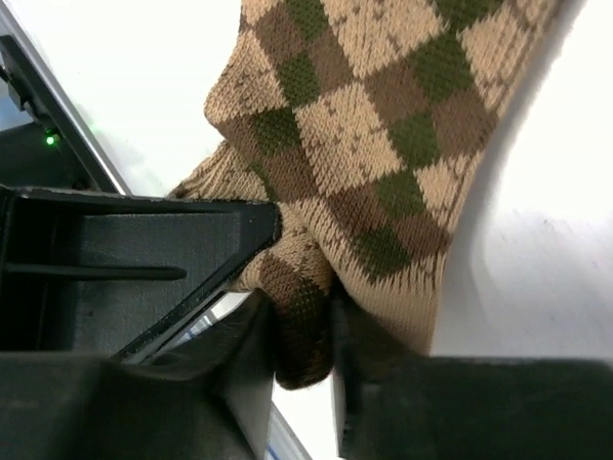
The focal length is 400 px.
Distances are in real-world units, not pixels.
The Euclidean distance from pixel <154, 276> to pixel <43, 327> measures 3.6 centimetres.
The distance from pixel <508, 148> to pixel <564, 90> is 1.5 centimetres.
Measured from the camera, the closer of pixel <43, 327> and pixel <582, 105> is pixel <582, 105>.
